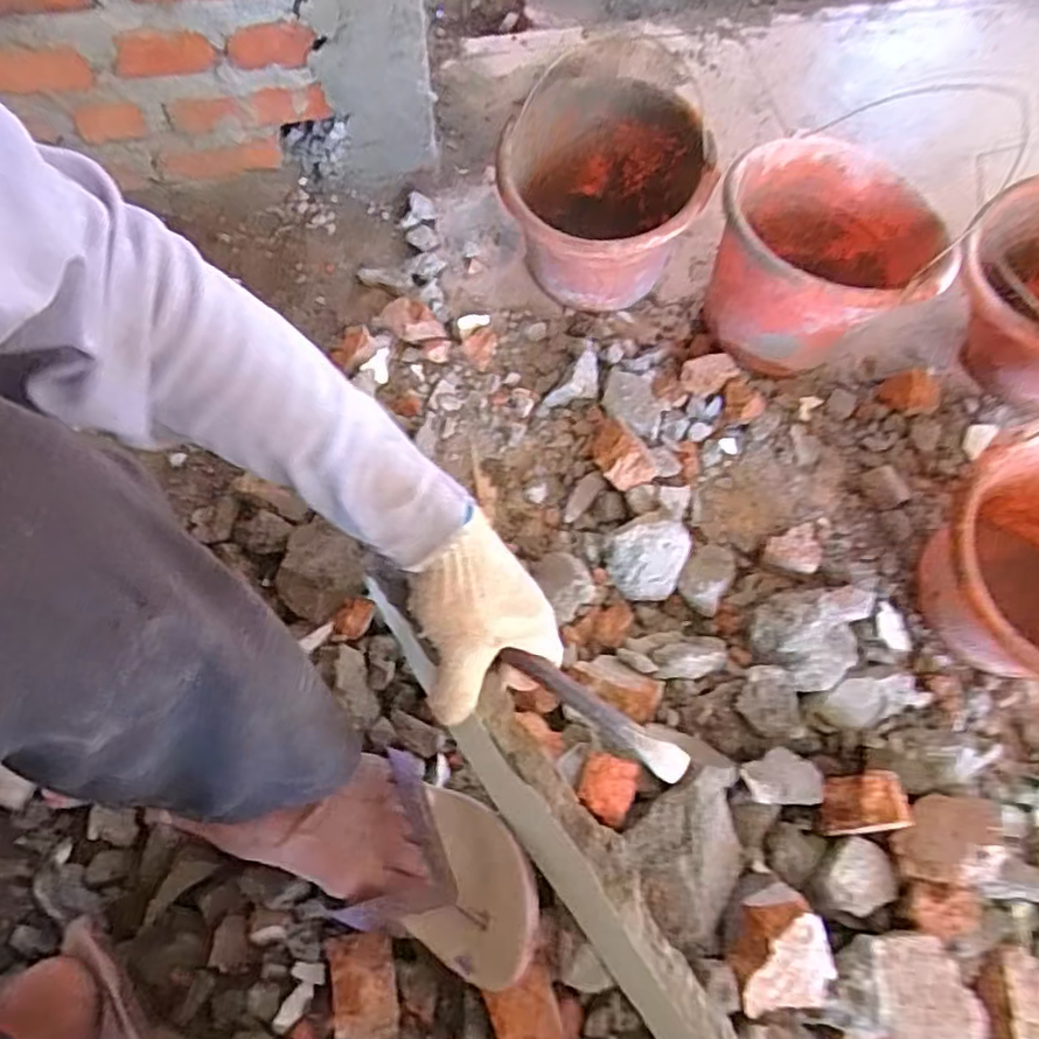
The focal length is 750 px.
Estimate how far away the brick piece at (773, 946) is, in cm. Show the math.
Edges: (757, 872), (757, 1019)
True span ≈ 10.7 cm
Span in pixels = 1019 - 872 = 147 px
Depth = focal length × true span / span in pixels = 750 × 10.7 / 147 = 54.6 cm
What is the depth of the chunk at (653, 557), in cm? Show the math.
Edges: (648, 513), (648, 602)
True span ≈ 8.8 cm
Span in pixels = 602 - 513 = 89 px
Depth = focal length × true span / span in pixels = 750 × 8.8 / 89 = 74.2 cm
